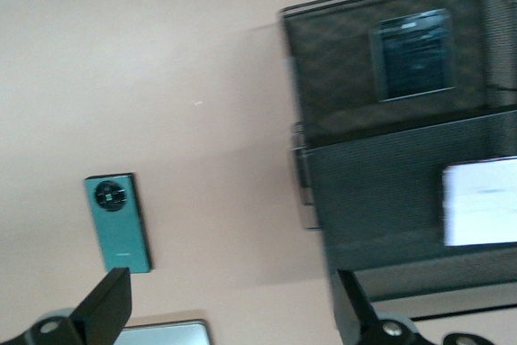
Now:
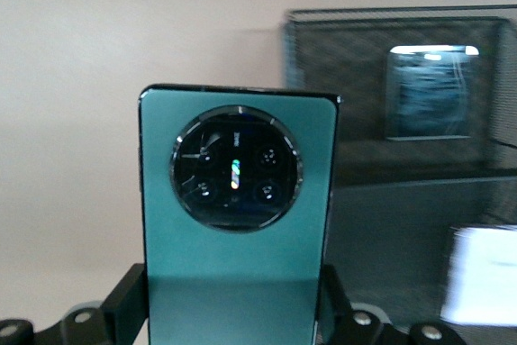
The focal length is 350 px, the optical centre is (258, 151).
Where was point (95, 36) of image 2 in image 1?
[133, 56]
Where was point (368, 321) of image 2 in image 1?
on the gripper
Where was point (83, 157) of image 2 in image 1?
[139, 154]
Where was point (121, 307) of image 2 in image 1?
on the gripper
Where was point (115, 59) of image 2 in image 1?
[152, 72]
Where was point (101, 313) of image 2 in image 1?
on the gripper
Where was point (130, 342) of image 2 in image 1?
on the gripper
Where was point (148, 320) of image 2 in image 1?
on the gripper
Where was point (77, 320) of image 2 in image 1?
on the gripper
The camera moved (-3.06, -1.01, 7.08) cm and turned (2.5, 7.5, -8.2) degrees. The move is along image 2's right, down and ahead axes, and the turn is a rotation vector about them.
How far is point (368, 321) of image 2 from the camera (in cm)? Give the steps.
In image 1: it moves with the camera, so can't triangulate
Depth ≈ 10.8 cm
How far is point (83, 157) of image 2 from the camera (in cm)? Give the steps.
In image 1: (139, 154)
Lens distortion: small
With the camera's turn undone = (139, 154) rotated by (-2.5, -7.5, 8.2) degrees = (85, 148)
Disparity in y = 148 − 157 = -9 px, too small to triangulate
Depth ≈ 39.0 cm
